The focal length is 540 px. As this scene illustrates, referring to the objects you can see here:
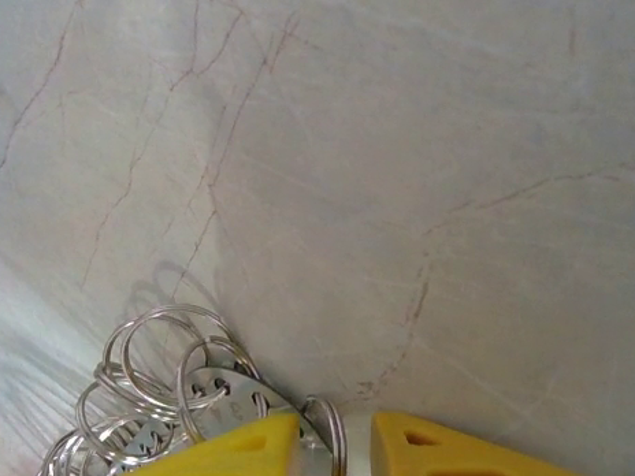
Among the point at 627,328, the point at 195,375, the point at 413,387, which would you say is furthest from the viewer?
the point at 195,375

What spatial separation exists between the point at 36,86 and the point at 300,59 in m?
0.07

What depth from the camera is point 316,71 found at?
2.78 inches

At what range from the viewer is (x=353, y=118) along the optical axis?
7.0 cm

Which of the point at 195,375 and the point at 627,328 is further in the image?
the point at 195,375

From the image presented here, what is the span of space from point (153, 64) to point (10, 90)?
4.8cm

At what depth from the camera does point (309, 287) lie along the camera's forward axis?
87 millimetres

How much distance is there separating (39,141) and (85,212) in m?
0.02

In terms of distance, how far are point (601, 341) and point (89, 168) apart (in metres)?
0.10

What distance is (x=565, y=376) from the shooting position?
6.7 centimetres

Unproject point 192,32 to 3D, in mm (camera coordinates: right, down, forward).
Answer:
(-19, -31, 80)

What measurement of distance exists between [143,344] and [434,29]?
3.77 inches

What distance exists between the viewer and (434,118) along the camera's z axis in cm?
6.4

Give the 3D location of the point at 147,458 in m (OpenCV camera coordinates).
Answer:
(-0.043, 0.056, 0.136)

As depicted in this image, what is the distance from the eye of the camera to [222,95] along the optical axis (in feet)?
0.27

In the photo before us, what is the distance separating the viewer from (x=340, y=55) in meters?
0.07

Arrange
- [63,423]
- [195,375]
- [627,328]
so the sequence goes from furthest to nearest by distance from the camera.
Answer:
[63,423], [195,375], [627,328]

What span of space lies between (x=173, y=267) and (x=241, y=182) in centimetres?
3.0

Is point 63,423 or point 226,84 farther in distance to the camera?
point 63,423

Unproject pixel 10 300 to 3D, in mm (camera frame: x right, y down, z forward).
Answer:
(-91, 19, 160)

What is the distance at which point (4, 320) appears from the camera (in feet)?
0.56

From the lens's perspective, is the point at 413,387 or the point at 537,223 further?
the point at 413,387

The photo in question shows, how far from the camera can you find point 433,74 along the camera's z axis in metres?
0.06
